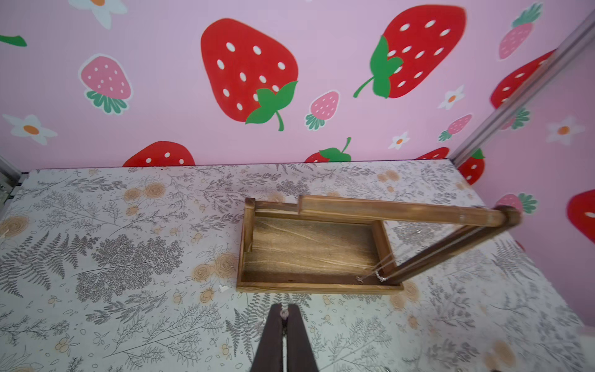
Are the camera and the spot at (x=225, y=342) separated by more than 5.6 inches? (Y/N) Y
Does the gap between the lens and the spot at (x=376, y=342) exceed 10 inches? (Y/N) Y
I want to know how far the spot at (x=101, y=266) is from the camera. 13.7 inches
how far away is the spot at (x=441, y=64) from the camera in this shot 17.6 inches
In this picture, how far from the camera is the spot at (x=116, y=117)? 15.7 inches
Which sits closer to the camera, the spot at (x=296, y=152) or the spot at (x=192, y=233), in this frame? the spot at (x=192, y=233)
